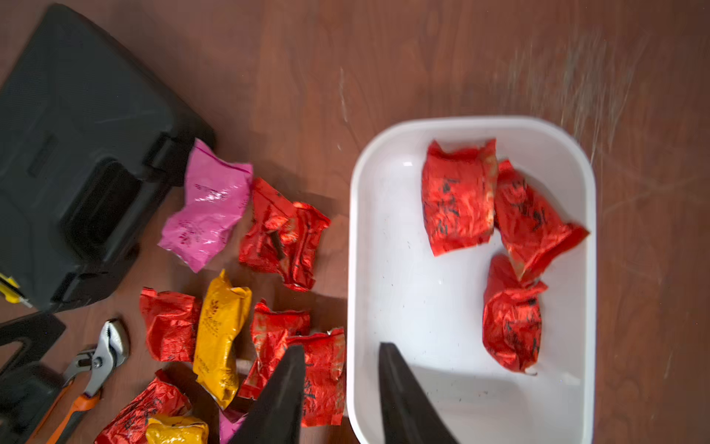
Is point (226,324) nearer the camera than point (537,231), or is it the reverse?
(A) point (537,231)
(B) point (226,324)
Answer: (A) point (537,231)
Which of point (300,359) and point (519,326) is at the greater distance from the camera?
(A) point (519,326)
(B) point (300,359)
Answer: (A) point (519,326)
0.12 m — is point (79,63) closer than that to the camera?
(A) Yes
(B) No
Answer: (B) No
